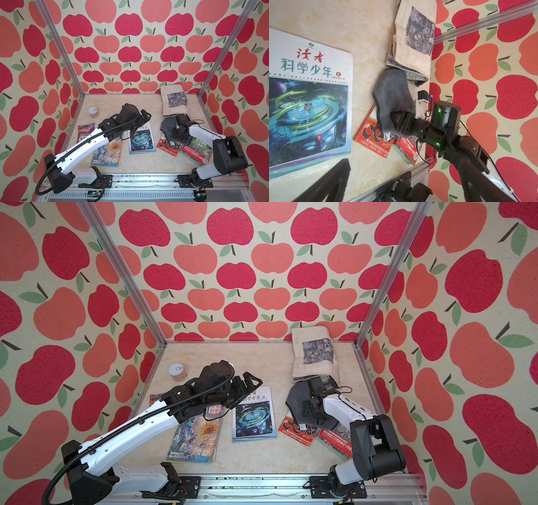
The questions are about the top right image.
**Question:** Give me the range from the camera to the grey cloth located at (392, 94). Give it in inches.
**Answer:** 16.3

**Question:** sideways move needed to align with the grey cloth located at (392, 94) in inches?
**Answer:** 1.6 left

